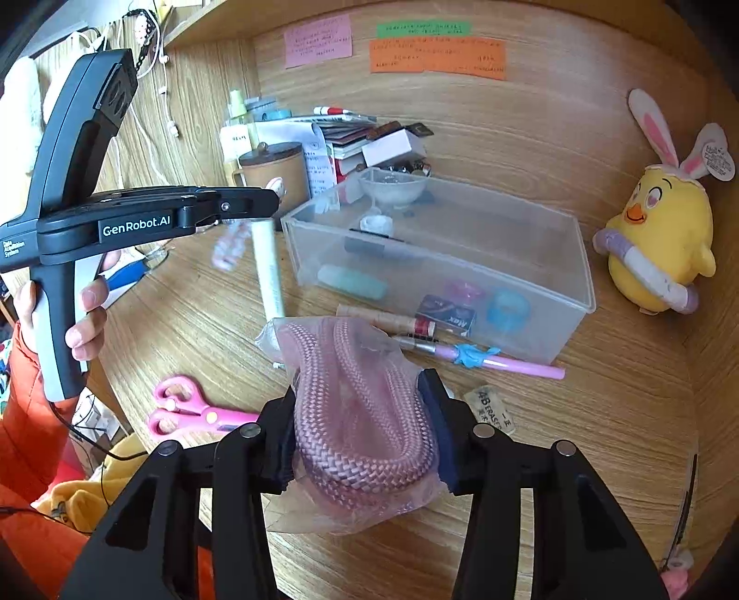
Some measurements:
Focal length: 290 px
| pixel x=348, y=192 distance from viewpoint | 12.1 inches |
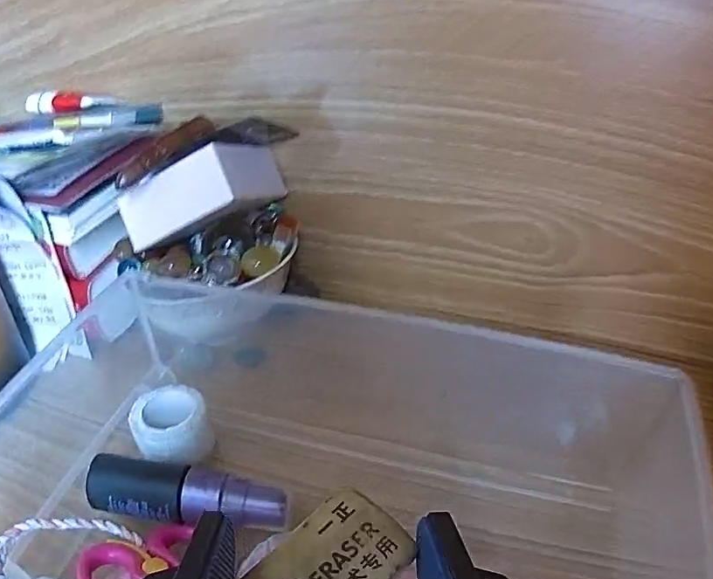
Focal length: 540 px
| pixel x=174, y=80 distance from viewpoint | 12.7 inches |
